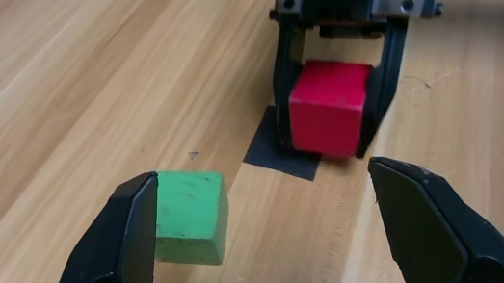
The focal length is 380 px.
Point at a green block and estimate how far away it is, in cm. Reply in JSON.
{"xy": [190, 215], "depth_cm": 20.1}
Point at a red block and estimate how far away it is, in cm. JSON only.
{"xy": [329, 107], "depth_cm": 20.9}
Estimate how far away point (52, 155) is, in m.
0.28
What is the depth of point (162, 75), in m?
0.32
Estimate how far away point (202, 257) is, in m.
0.21
